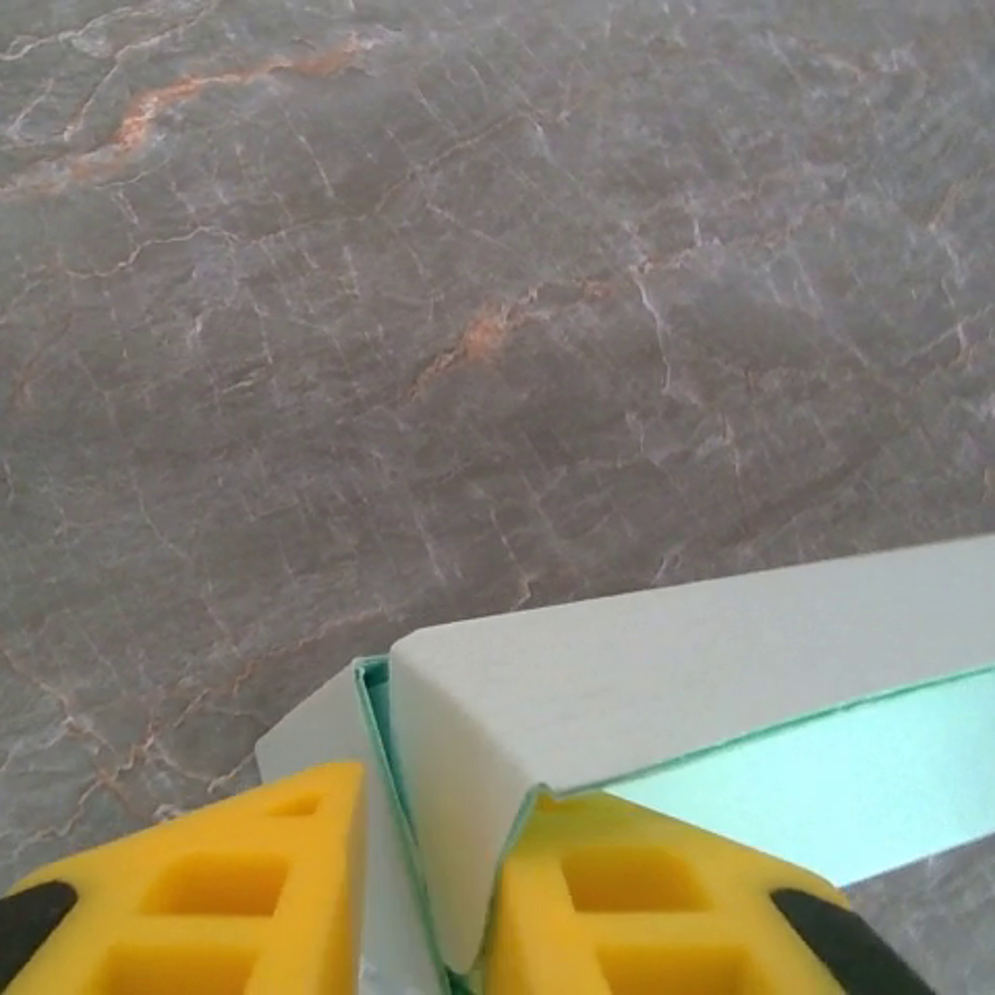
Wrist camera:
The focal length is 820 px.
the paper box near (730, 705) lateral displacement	Right 1.3 inches.
